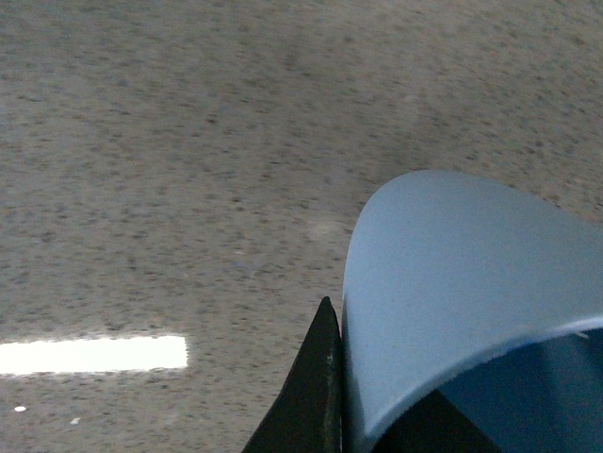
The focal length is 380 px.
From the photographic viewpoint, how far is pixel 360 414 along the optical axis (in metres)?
0.063

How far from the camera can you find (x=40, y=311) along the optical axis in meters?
0.199

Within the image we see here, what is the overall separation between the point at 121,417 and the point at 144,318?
0.206ft

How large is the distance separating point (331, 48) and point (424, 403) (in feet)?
0.539

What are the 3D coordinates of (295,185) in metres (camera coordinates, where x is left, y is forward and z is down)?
(0.003, 0.190, -0.023)

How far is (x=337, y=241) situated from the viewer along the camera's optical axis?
0.641 ft

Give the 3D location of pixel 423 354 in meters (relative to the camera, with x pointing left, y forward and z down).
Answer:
(-0.019, 0.059, 0.019)

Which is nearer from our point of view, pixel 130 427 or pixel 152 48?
pixel 152 48

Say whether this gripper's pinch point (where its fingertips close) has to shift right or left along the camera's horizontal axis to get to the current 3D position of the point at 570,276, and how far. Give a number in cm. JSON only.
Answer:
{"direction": "right", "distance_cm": 3.4}

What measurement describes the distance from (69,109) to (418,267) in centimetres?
18.4

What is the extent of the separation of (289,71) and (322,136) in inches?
1.36

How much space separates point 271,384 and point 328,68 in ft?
0.555

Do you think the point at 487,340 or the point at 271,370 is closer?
the point at 487,340

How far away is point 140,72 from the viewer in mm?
178

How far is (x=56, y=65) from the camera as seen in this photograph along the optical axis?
0.177 meters

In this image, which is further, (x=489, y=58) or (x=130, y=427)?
(x=130, y=427)

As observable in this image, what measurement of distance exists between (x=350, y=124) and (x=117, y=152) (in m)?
0.116

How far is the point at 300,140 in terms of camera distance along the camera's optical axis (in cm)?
18.6

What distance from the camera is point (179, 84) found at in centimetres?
18.0

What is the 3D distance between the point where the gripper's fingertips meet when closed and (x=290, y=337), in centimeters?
11.0

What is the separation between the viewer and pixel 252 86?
0.593ft

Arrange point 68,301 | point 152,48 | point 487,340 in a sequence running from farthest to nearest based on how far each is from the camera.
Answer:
point 68,301 → point 152,48 → point 487,340

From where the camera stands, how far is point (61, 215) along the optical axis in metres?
0.190

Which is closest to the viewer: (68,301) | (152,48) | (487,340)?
(487,340)

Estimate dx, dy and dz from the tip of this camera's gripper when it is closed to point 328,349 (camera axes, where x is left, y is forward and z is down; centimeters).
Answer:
(0.3, -2.6, 0.2)

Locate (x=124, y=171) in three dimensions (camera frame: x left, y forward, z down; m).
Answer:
(0.088, 0.186, -0.030)

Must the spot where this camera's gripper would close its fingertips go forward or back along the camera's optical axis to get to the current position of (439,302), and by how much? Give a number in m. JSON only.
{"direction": "back", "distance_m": 0.036}
